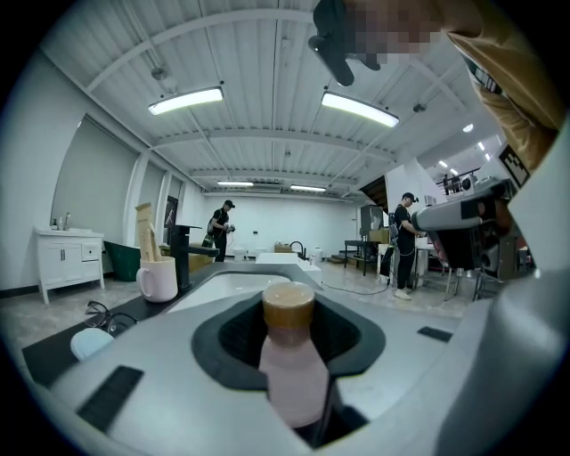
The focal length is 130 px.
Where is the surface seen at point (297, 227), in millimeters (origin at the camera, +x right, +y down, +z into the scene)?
(421, 26, 4579)

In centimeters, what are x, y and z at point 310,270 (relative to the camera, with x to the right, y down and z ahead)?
(25.6, 45.1, 134.4)

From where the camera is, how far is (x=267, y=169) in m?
3.698

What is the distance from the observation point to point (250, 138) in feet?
7.038

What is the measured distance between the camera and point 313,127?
2.077 m

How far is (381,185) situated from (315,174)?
2.122m

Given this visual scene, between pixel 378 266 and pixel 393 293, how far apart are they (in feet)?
2.565

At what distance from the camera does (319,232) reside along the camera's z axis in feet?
15.058

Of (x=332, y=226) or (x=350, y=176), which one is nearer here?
(x=350, y=176)

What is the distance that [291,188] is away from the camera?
425.2 cm

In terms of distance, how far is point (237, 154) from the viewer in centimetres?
291.7

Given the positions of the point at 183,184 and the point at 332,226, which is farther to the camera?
the point at 332,226

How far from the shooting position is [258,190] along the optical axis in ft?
14.633

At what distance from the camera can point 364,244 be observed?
307.1cm

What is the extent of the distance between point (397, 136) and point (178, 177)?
17.734 ft

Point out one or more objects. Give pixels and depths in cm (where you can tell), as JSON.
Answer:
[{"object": "bottle", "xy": [289, 365]}, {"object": "black faucet", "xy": [183, 254], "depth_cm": 31.1}]

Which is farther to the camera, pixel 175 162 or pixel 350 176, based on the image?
pixel 350 176

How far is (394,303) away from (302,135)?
315.3 cm
